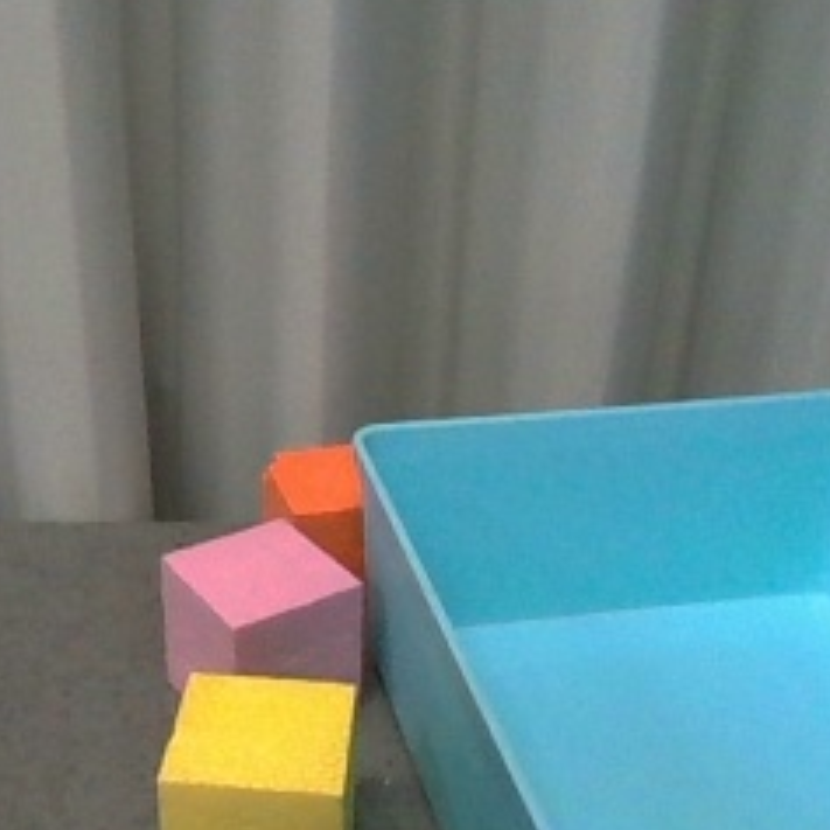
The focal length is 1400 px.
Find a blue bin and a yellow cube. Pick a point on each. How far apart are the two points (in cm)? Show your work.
Blue bin: pixel (730, 667), depth: about 57.9 cm
Yellow cube: pixel (257, 779), depth: about 42.3 cm
Offset in the image plane: about 19.8 cm
Depth offset = 57.9 - 42.3 = 15.6 cm
Straight-line distance = sqrt(offset in the image plane^2 + depth offset^2) = sqrt(19.8^2 + 15.6^2) = 25.2 cm
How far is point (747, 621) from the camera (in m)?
0.61
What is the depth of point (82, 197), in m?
0.62
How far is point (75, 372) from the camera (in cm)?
66.3
